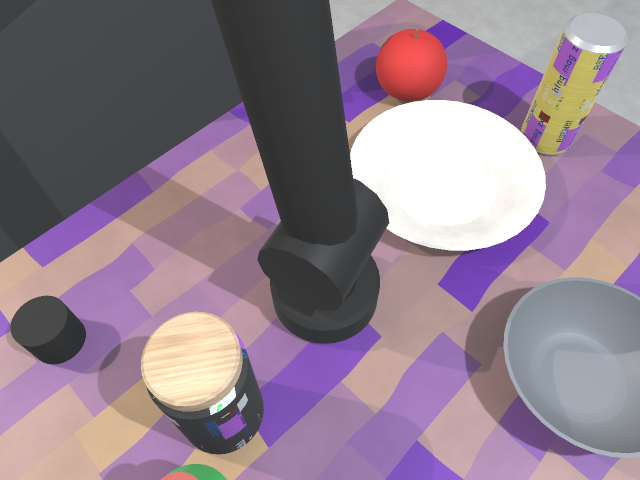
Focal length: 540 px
Operator: How far away from the viewer does the bowl seen at 579,362 sit, in centimeters?
Robot: 43.9
Operator: Let me know the depth of point 345,334. (Unit: centimeters)
Robot: 44.1
Operator: Point 165,367 is how far from the camera, in centimeters?
Robot: 31.6
Operator: Give me the range from the camera to the can seen at 573,81. (Unit: centimeters)
Robot: 48.2
